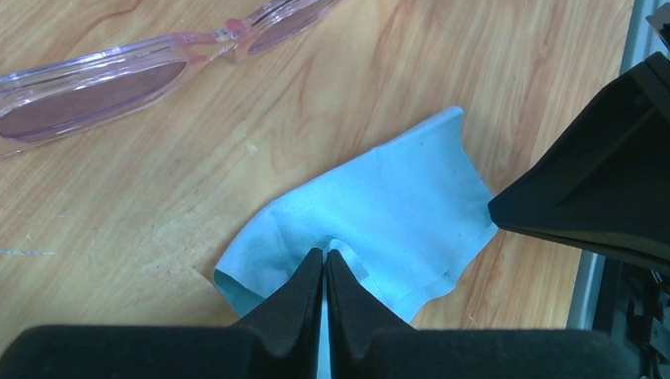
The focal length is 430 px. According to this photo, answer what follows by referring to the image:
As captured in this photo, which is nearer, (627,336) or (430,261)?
(430,261)

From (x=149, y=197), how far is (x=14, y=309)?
0.05 meters

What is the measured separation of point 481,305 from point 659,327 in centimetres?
13.9

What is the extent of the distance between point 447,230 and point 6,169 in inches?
6.33

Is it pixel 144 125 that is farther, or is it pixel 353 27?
pixel 353 27

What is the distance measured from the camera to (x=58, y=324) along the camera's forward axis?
0.12 metres

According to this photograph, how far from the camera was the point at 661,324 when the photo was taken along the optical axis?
0.26 meters

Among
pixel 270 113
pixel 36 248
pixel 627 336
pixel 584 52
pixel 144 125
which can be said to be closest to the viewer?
pixel 36 248

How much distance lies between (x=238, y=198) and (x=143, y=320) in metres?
0.05

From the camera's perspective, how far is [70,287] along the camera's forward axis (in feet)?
0.39

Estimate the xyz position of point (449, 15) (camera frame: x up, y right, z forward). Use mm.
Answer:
(93, 61, 232)

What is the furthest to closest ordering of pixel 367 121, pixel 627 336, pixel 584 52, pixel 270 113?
pixel 584 52, pixel 627 336, pixel 367 121, pixel 270 113

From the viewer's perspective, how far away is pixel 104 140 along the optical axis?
132 mm

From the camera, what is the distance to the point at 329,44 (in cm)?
18.6

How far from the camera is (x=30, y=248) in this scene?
0.12 m

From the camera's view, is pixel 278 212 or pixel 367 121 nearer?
pixel 278 212

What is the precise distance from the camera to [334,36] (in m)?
0.19

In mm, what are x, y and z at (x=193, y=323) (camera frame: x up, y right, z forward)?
(-43, -45, 133)

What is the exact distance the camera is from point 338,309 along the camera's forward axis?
0.09m

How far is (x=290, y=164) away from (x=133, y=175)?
0.183ft

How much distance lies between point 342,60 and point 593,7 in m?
0.24

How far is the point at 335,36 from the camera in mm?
189

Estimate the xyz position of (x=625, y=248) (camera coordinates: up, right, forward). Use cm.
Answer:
(-2.0, 10.1, 14.8)
